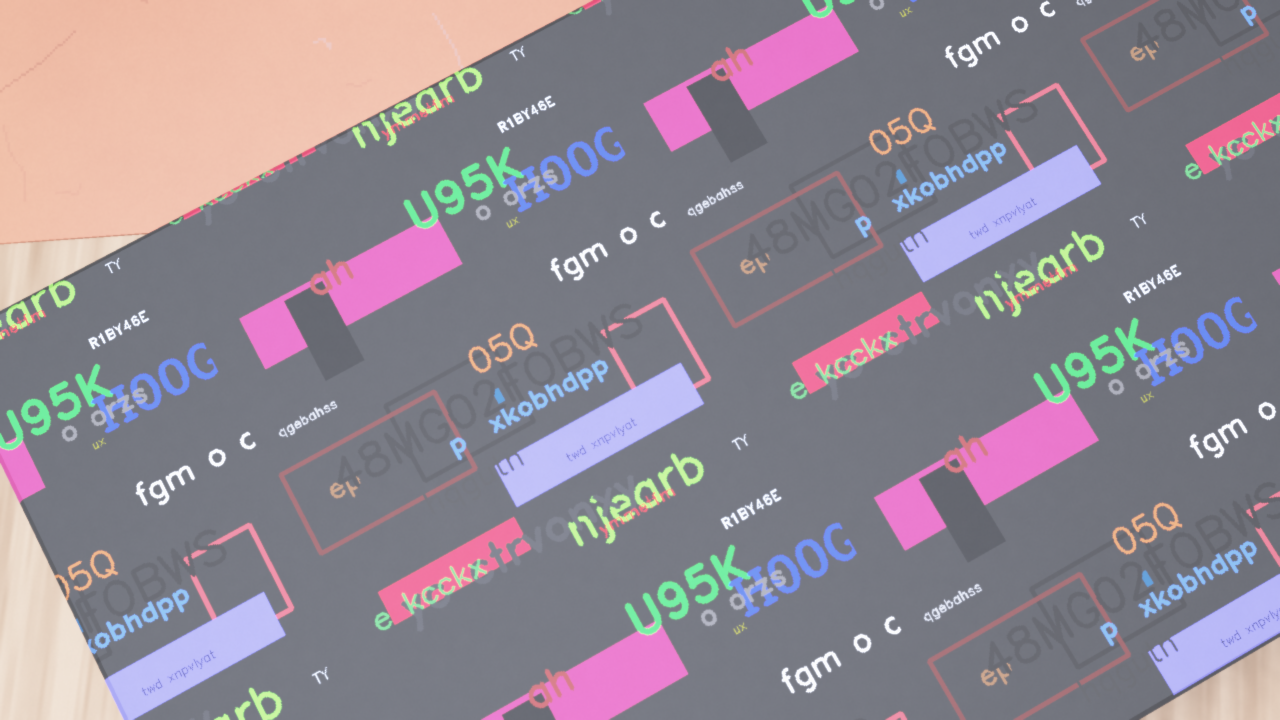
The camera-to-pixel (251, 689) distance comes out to 192 millimeters.
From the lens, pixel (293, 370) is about 199 millimeters away.
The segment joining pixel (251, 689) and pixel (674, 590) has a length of 54 millimeters.
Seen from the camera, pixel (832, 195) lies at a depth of 203 millimeters.
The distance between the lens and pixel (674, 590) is 194 millimeters.
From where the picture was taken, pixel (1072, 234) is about 202 millimeters away.
